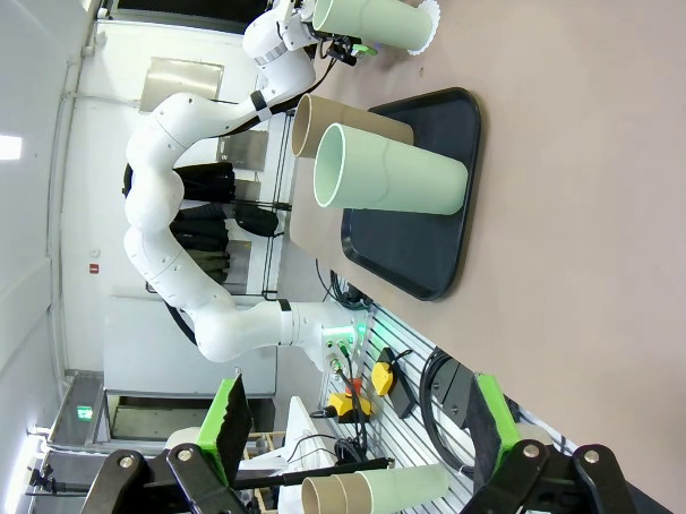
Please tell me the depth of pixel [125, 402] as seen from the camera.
~4.434 meters
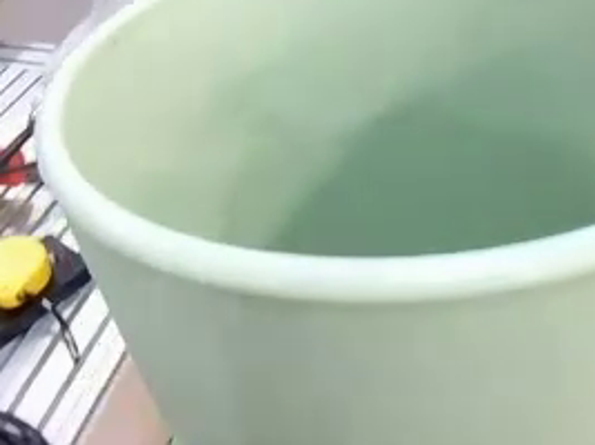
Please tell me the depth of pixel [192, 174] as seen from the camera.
~0.116 meters
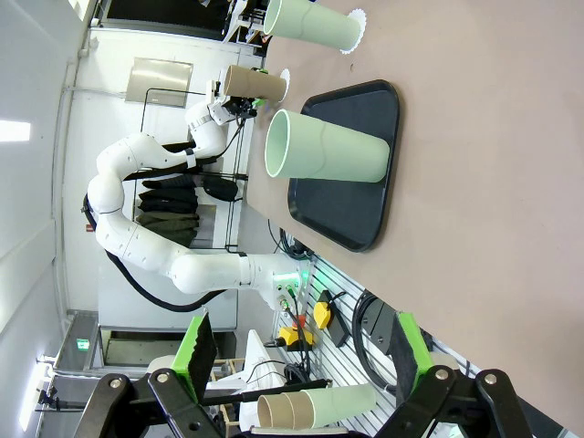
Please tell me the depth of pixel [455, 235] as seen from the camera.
~0.337 meters
